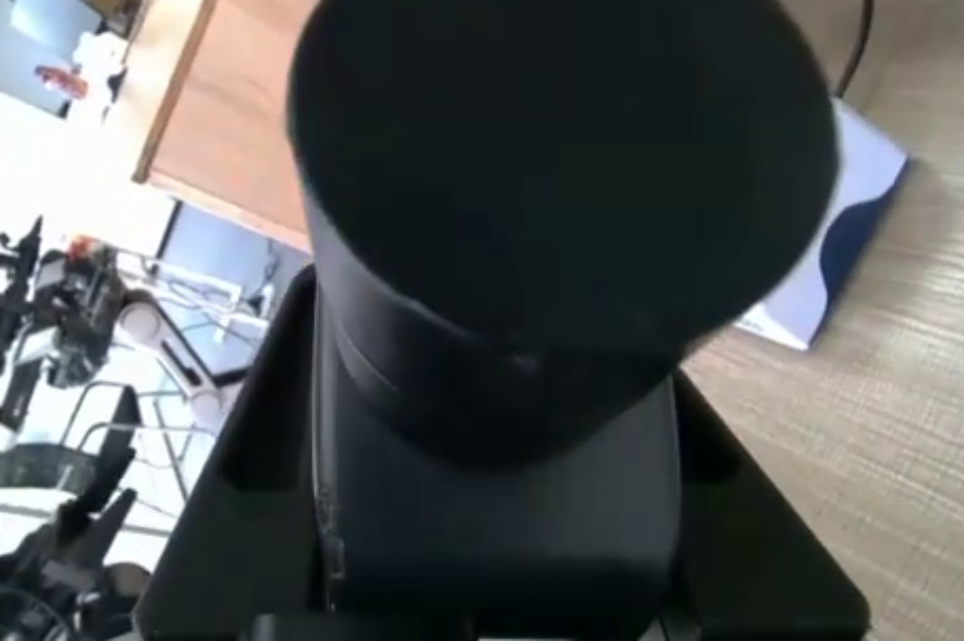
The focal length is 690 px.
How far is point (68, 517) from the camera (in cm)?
61.3
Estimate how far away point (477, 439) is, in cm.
6.0
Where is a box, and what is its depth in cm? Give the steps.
Location: (783, 319)
Endpoints: (778, 341), (873, 127)
Size in the image = √((873 - 778)² + (341 - 127)²) = 234 px
Actual size ≈ 10.9 cm
Depth = focal length · actual size / size in the image = 690 · 10.9 / 234 = 32.1 cm
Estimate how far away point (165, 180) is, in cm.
86.1
